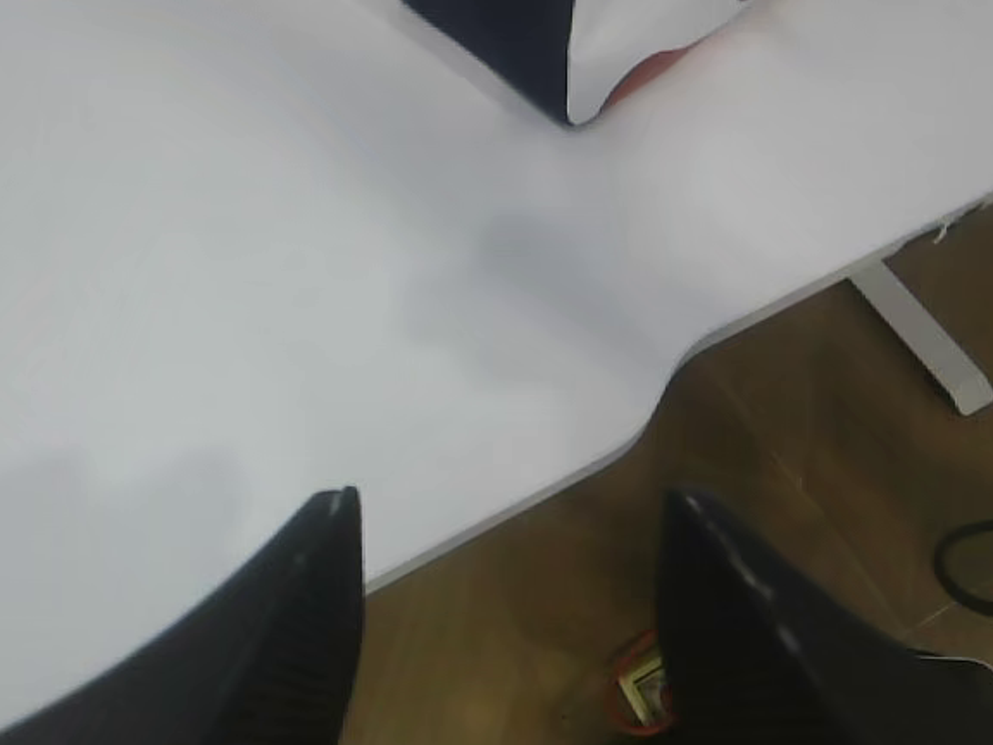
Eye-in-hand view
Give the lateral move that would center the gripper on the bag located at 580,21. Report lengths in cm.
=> right: 3.0
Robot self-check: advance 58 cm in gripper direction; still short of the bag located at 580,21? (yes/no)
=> no
